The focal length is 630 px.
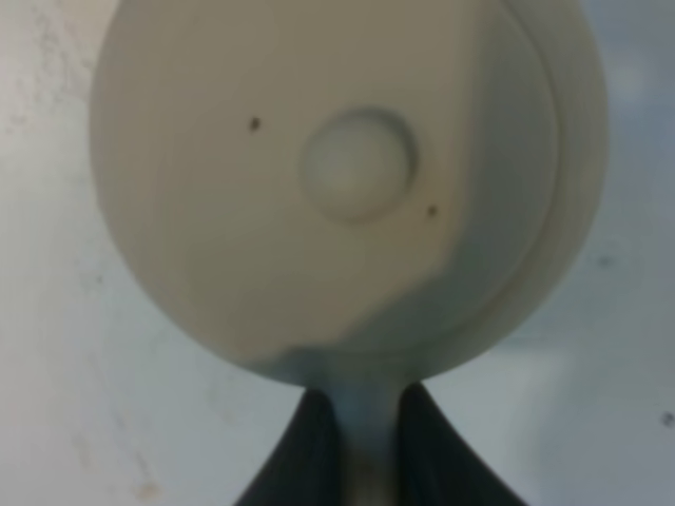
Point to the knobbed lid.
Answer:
[359,164]

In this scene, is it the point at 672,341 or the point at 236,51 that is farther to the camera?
the point at 672,341

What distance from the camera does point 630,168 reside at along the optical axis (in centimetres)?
19.4

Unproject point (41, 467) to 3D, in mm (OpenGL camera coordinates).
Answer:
(-88, -63, -193)

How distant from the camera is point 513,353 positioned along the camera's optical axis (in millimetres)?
207

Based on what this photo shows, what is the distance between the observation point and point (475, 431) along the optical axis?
0.702 ft

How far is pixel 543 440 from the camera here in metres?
0.220

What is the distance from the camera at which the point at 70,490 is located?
0.197 meters

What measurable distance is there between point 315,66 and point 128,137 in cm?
4.9

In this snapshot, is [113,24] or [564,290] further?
[564,290]

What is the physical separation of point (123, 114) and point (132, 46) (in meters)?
0.016

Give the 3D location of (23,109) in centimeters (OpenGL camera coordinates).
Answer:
(-7.9, 3.8, -16.4)

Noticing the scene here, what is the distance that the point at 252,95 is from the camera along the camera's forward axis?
0.151 meters

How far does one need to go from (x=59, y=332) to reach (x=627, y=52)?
7.07 inches

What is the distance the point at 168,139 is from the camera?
6.02 inches

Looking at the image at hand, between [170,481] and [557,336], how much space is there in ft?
0.433

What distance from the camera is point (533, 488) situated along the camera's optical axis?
0.739ft

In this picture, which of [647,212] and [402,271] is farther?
[647,212]
